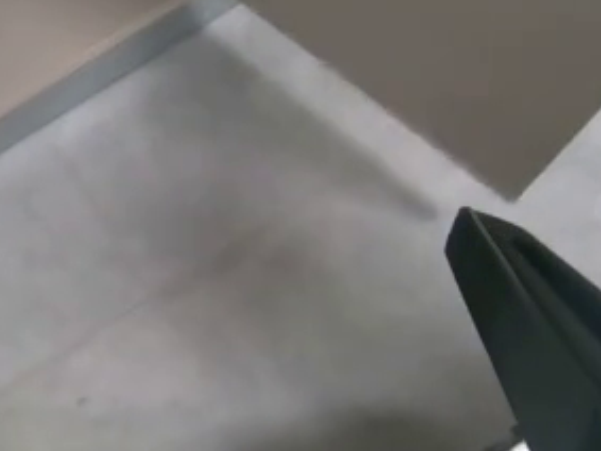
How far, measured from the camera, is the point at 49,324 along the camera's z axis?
0.778m

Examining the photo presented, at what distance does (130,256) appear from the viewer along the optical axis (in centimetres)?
81.4

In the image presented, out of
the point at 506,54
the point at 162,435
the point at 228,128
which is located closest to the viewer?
the point at 506,54

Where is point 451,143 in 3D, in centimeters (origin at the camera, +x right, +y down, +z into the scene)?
(12.6, -7.1, 65.2)

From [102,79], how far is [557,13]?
56.3cm

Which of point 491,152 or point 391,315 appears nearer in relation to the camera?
point 491,152

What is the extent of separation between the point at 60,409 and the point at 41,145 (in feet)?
1.114

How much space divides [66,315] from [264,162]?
0.995 feet

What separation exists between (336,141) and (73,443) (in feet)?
1.552

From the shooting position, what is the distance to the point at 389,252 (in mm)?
828

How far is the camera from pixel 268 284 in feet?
2.637

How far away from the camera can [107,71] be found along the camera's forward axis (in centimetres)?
80.6

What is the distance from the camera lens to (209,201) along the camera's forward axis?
0.843m

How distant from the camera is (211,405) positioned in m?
0.748

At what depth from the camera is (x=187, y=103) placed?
2.915ft

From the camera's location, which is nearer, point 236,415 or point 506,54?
point 506,54

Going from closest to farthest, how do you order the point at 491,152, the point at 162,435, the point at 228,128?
the point at 491,152
the point at 162,435
the point at 228,128

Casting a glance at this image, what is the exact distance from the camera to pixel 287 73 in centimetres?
90.9

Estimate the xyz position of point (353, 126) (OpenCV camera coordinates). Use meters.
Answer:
(0.059, -0.120, 0.887)

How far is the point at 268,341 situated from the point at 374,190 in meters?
0.222

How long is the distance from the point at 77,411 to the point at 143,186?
0.935 ft

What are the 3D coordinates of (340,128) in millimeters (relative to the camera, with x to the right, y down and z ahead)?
(44, -118, 886)
